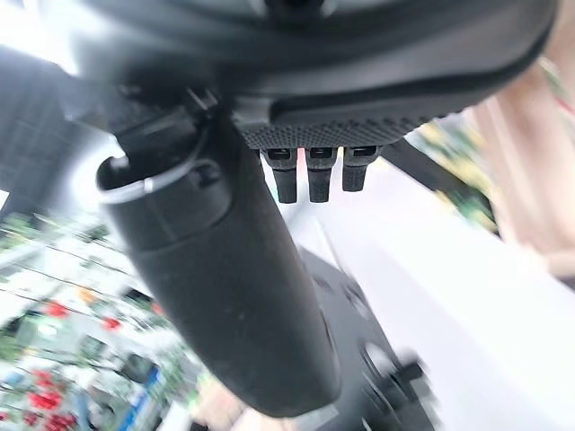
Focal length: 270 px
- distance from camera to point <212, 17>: 4.0 cm
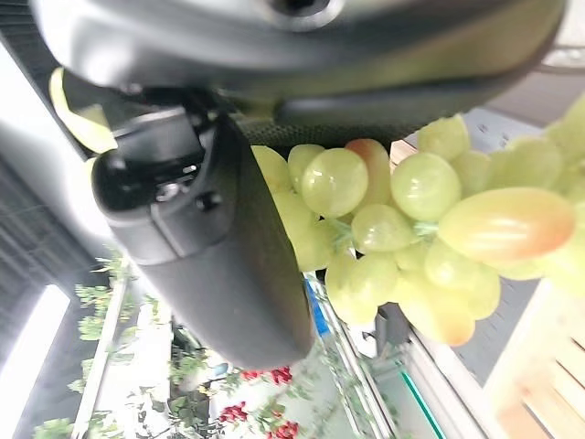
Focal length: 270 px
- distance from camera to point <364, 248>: 10.3 cm
